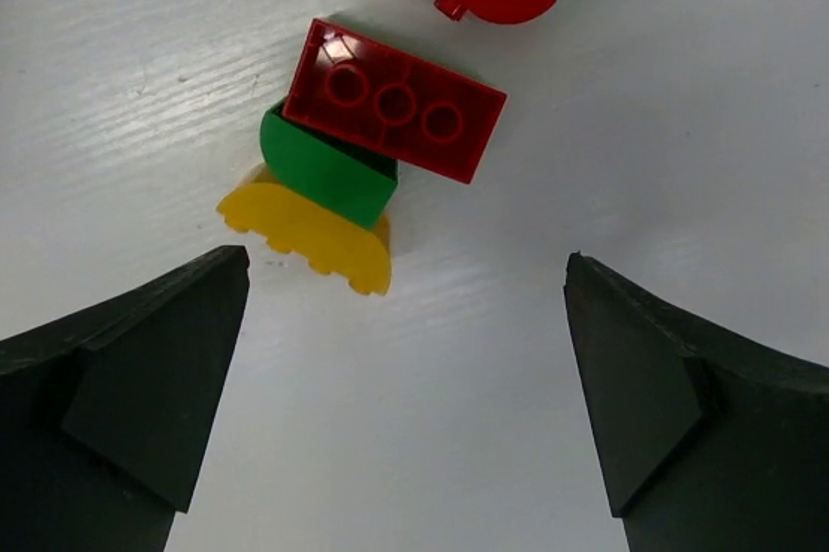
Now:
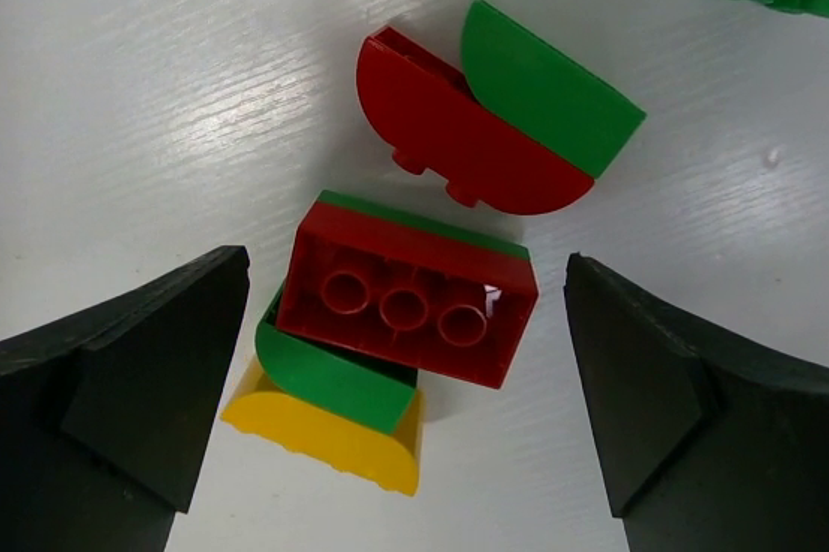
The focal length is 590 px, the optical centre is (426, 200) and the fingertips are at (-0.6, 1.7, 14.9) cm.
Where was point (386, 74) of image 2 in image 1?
out of view
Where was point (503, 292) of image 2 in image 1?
[478, 95]
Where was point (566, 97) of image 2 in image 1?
out of view
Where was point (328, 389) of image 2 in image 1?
[321, 180]
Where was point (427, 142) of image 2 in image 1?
out of view
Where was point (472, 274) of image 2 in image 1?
[454, 74]
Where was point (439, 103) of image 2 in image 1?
out of view
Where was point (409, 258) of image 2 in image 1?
[402, 57]
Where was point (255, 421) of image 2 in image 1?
[251, 214]
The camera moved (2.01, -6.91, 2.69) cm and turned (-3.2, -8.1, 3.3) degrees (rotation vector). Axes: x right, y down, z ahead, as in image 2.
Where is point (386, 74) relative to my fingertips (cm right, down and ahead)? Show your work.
Same point in image 1: out of view, so can't triangulate
Estimated depth ≈ 13.4 cm
Right of the camera = (x − centre x) × depth / focal length = (386 − 426) × 13.4 / 590 = -0.9 cm
Down from the camera = (y − centre y) × depth / focal length = (74 − 200) × 13.4 / 590 = -2.9 cm
From the fingertips = (right, down, depth) − fingertips = (-0.9, -2.9, 13.4) − (-0.6, 1.7, 14.9) = (-0.3, -4.6, -1.5) cm
Between the fingers? no
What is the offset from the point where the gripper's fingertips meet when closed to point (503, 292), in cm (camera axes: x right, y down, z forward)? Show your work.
Same point in image 1: (478, 95)
Lens distortion: small
Without the rotation = (478, 95) rotated by (3.2, 8.1, -3.3) degrees = (557, 52)
Disparity in y = 52 − 292 = -240 px
Pixels from centre = 52 − 200 = -148 px
Depth = (focal length × move down − pixels from centre × move ahead) / disparity = (590 × (-6.91) − (-148) × 2.69) / (-240) = (-4076.9 − (-398.12)) / (-240) = -3678.78 / (-240) = 15.3 cm
Right of the camera = (x − centre x) × depth / focal length = (503 − 426) × 15.3 / 590 = 2.0 cm
Down from the camera = (y − centre y) × depth / focal length = (292 − 200) × 15.3 / 590 = 2.4 cm
From the fingertips = (right, down, depth) − fingertips = (2.0, 2.4, 15.3) − (-0.6, 1.7, 14.9) = (2.6, 0.7, 0.4) cm
Between the fingers? maybe
